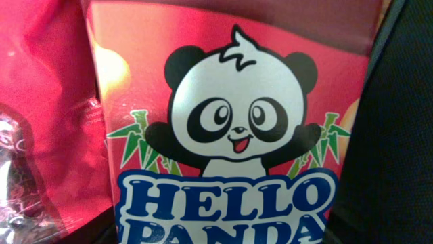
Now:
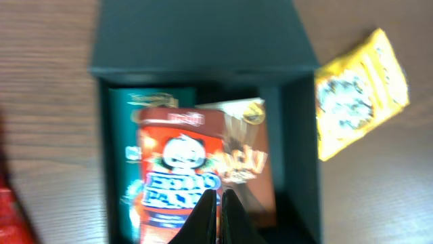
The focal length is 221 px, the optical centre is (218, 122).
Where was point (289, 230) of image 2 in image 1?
out of view
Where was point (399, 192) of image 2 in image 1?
out of view
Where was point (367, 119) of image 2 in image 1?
out of view
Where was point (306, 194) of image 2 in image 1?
out of view
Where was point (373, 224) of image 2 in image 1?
out of view
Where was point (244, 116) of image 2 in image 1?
out of view
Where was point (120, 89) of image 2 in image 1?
out of view
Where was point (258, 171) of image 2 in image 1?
out of view
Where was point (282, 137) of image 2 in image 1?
out of view
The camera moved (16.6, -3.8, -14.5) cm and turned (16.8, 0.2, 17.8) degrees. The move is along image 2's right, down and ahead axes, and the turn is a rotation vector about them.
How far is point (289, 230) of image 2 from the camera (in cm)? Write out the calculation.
In image 1: out of view, so can't triangulate
Estimated depth ≈ 25.2 cm
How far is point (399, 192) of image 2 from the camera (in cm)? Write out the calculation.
In image 1: out of view, so can't triangulate
Estimated depth ≈ 31.9 cm
